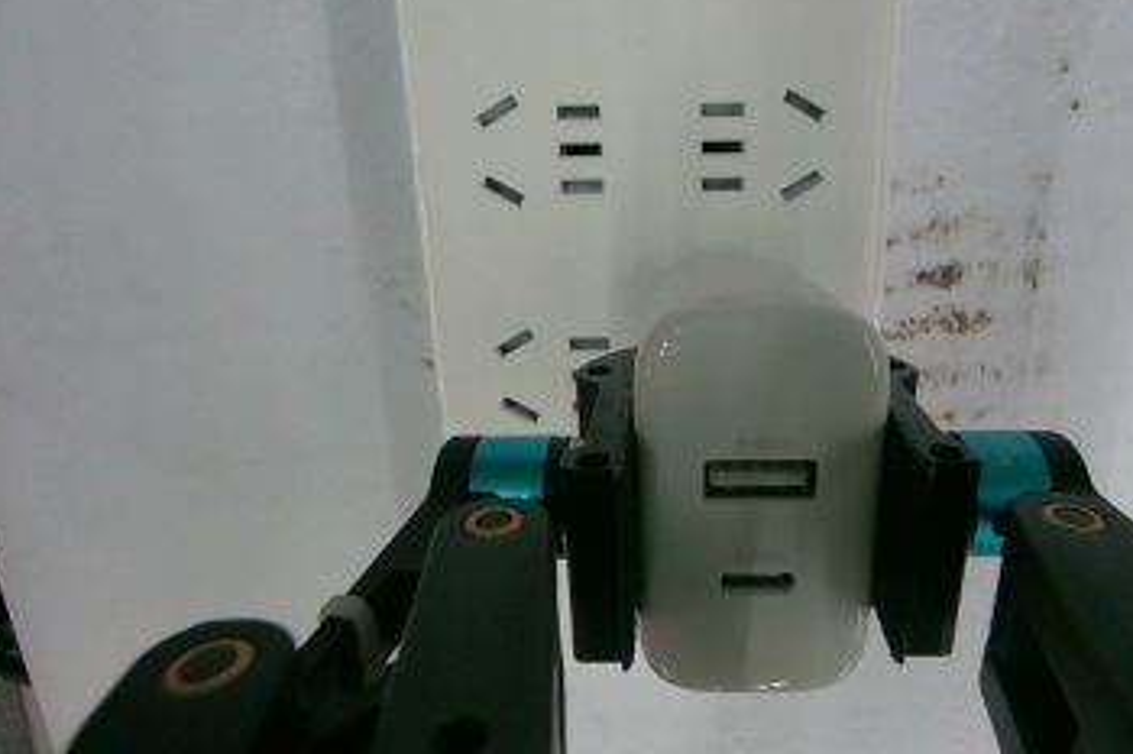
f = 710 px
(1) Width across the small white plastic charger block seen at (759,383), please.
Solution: approximately 0.029 m
